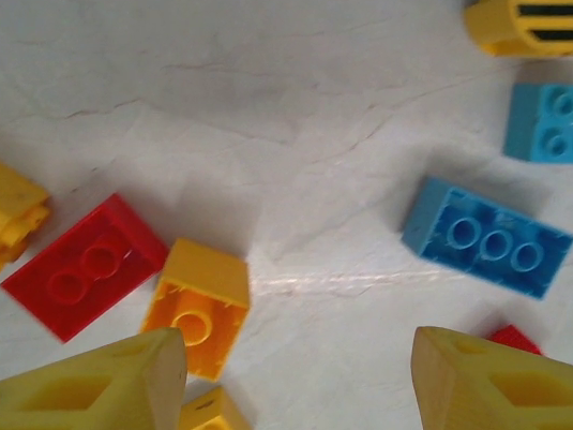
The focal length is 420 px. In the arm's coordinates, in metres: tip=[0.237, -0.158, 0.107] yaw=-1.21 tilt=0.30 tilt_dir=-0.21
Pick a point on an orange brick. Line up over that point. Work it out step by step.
Orange brick: pixel (196, 306)
Where the gripper would land: (261, 232)
Gap right in the picture ≈ -0.026 m
Gap up in the picture ≈ -0.015 m
Picture right, in the arm's axes = (cos(yaw), sin(yaw)) = (cos(-1.21), sin(-1.21)) = (0.353, -0.936)
Picture up, in the arm's axes = (-sin(yaw), cos(yaw)) = (0.936, 0.353)
Move = gap right × picture right + gap up × picture up = -0.026 × (0.353, -0.936) + (-0.015) × (0.936, 0.353) = (-0.023, 0.019) m
New position = tip + move = (0.237, -0.158) + (-0.023, 0.019) = (0.214, -0.139) m
Length of the move = √((-0.023)² + 0.019²) = 0.030 m
Lined up already (within 0.02 m)? 0.030 ≥ 0.02, so no
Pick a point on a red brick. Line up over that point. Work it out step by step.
Red brick: pixel (81, 271)
Where the gripper would land: (261, 232)
Gap right in the picture ≈ -0.067 m
Gap up in the picture ≈ -0.006 m
Picture right, in the arm's axes = (cos(yaw), sin(yaw)) = (cos(-1.21), sin(-1.21)) = (0.353, -0.936)
Picture up, in the arm's axes = (-sin(yaw), cos(yaw)) = (0.936, 0.353)
Move = gap right × picture right + gap up × picture up = -0.067 × (0.353, -0.936) + (-0.006) × (0.936, 0.353) = (-0.029, 0.061) m
New position = tip + move = (0.237, -0.158) + (-0.029, 0.061) = (0.208, -0.097) m
Length of the move = √((-0.029)² + 0.061²) = 0.068 m
Lined up already (within 0.02 m)? 0.068 ≥ 0.02, so no
